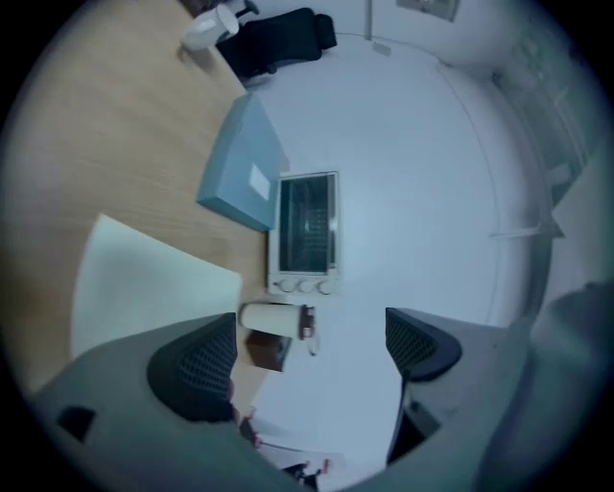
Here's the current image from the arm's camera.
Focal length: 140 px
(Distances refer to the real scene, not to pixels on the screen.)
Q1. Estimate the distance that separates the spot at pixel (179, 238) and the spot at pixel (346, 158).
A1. About 33.3 in

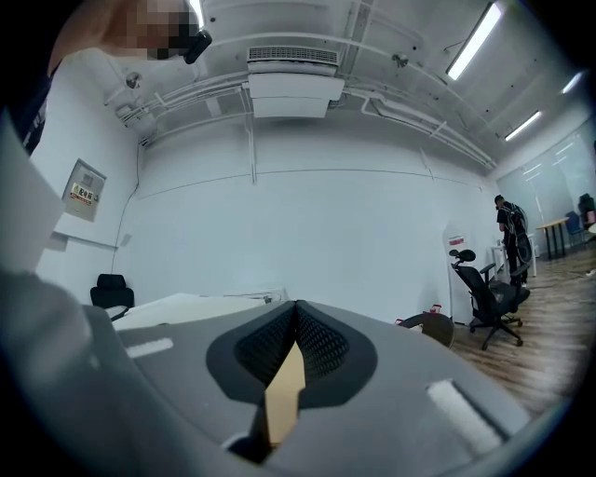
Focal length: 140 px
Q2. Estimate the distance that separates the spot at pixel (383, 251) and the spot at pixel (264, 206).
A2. About 50.9 in

